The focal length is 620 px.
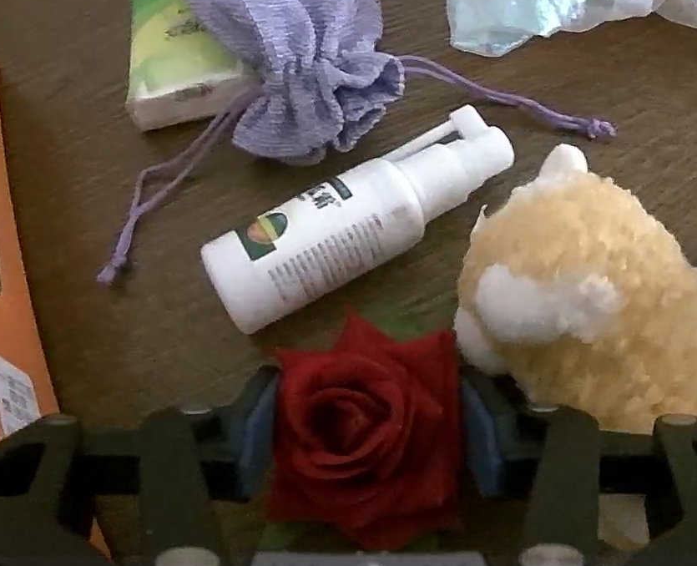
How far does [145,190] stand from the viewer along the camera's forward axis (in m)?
0.21

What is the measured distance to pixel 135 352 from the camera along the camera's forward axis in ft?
0.61

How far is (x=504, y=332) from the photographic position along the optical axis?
13.1 cm

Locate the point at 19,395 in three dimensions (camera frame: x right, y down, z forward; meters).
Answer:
(-0.089, 0.032, 0.151)

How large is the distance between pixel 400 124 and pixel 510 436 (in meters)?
0.14

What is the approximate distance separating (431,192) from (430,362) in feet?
0.19

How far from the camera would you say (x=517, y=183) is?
20.1cm

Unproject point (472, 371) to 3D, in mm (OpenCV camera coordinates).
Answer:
(27, 20, 134)

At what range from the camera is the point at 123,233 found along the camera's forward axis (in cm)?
19.9

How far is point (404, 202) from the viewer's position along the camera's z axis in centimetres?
17.3

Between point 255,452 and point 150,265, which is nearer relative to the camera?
point 255,452

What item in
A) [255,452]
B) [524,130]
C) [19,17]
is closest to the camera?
[255,452]

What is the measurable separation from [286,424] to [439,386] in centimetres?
3.5

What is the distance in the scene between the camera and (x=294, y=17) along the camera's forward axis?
0.624ft

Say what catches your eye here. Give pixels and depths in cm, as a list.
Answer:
- white spray bottle (352, 218): 16.9 cm
- purple drawstring pouch (286, 26): 18.9 cm
- green tissue pack (174, 59): 20.6 cm

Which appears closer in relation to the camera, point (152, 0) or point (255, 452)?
point (255, 452)

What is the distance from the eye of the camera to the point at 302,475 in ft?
0.44

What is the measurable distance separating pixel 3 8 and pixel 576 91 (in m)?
0.27
